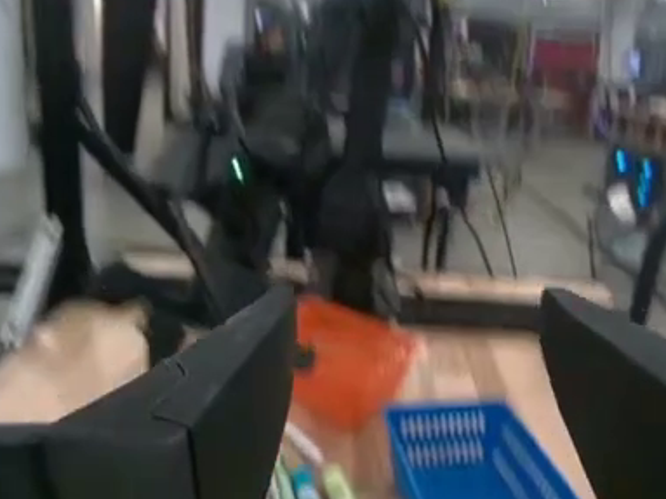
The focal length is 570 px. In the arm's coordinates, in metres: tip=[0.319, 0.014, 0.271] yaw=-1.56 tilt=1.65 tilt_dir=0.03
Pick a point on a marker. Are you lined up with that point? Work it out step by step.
Marker: pixel (306, 492)
Spot straight below the gripper: below the image
Error right in the image ~ -0.019 m
Error up in the image ~ 0.257 m
Image right, in the arm's axes = (cos(yaw), sin(yaw)) = (cos(-1.56), sin(-1.56)) = (0.011, -1.000)
Image up, in the arm's axes = (-sin(yaw), cos(yaw)) = (1.000, 0.011)
Move = error right * image right + error up * image up = -0.019 * (0.011, -1.000) + 0.257 * (1.000, 0.011) = (0.257, 0.022) m
Goal = tip + move = (0.319, 0.014) + (0.257, 0.022) = (0.576, 0.036) m
Length of the move = sqrt(0.257**2 + 0.022**2) = 0.258 m
Lined up (within 0.02 m)? 0.258 >= 0.02, so no
